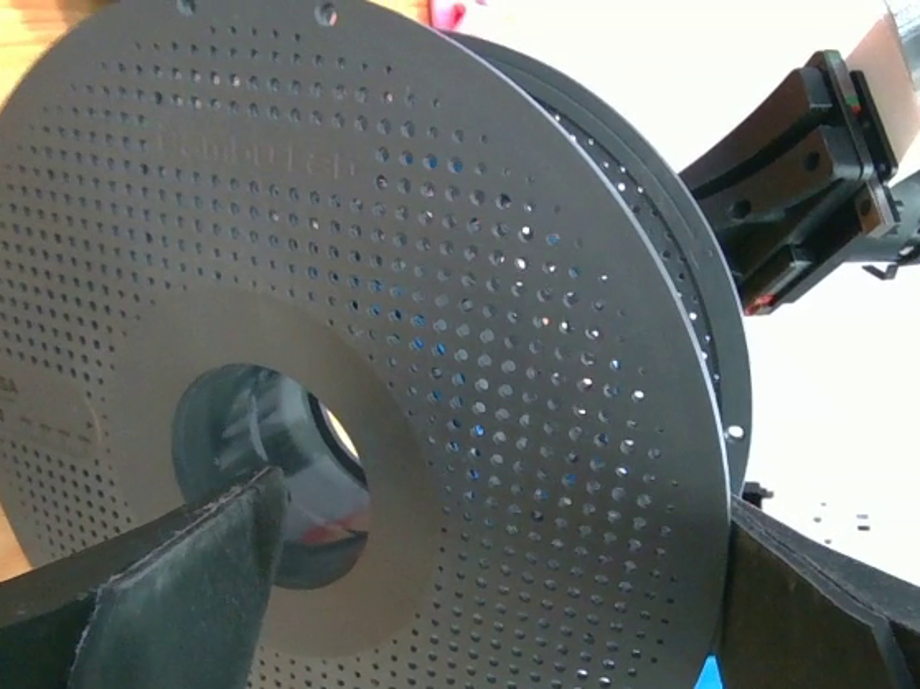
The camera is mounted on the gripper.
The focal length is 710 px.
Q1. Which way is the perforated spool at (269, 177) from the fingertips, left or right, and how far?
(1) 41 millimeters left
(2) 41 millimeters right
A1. (1) 41 millimeters left

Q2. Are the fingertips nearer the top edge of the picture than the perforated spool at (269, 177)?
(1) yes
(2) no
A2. (2) no

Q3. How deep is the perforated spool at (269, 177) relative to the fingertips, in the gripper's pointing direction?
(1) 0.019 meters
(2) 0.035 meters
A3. (2) 0.035 meters

